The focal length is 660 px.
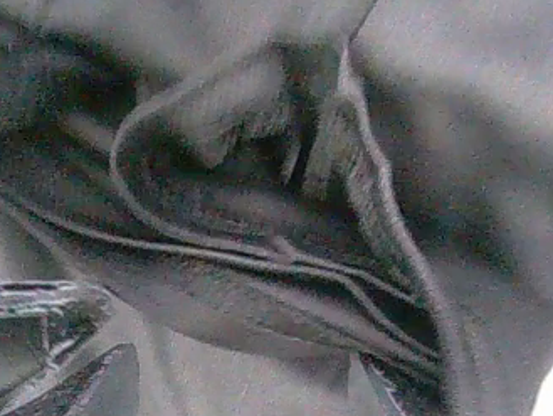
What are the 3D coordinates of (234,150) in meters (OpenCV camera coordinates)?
(-0.010, -0.013, 0.161)

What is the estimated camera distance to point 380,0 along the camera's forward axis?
0.443ft

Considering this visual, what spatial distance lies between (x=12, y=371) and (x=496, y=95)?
0.110 m

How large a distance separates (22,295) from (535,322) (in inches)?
4.35

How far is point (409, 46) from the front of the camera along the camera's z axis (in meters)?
0.135

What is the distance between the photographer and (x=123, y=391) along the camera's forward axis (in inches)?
5.17

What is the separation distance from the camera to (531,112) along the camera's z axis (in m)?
0.130

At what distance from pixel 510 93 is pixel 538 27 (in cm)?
1.3

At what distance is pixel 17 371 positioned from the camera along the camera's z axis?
132 mm

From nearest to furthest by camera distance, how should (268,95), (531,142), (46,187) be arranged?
(531,142) < (268,95) < (46,187)

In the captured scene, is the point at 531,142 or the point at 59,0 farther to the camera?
the point at 59,0

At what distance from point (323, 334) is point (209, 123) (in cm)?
5.5

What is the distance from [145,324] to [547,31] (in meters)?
0.131

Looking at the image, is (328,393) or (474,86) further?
(328,393)

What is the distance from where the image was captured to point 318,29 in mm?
141

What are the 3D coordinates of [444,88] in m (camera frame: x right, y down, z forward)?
(0.033, -0.023, 0.134)

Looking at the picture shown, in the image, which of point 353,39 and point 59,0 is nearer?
point 353,39

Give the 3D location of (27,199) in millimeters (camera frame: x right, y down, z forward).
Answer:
(-65, -2, 172)

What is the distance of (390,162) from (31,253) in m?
0.121

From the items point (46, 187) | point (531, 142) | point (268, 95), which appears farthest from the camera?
point (46, 187)

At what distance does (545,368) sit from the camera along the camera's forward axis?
0.514 feet

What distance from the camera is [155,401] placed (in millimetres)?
202

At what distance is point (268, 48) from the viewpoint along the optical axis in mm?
147
